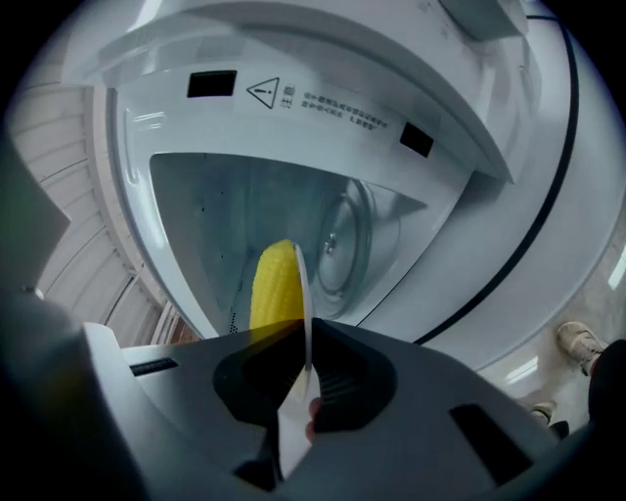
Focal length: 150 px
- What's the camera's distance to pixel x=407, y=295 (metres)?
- Roughly 0.146 m from the viewpoint.
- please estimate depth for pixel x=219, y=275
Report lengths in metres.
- That's 0.224 m.
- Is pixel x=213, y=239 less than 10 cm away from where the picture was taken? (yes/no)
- no
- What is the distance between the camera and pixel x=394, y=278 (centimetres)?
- Estimated at 14.4 cm.
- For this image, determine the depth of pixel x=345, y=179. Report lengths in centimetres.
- It's about 23.4 cm away.
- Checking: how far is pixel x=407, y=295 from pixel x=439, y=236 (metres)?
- Somewhere around 0.073 m.
